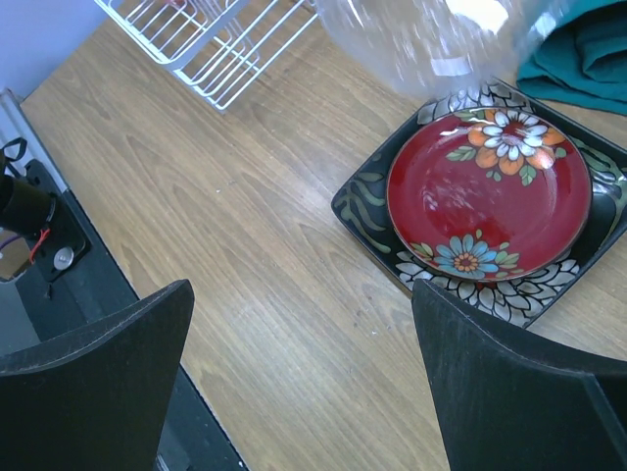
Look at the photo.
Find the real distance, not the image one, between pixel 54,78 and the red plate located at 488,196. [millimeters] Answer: ~671 mm
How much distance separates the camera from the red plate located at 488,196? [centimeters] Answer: ~33 cm
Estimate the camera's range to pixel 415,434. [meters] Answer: ~0.30 m
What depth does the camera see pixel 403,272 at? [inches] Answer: ~13 in
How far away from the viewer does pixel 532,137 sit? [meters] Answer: ~0.32 m
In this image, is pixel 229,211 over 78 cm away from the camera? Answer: no
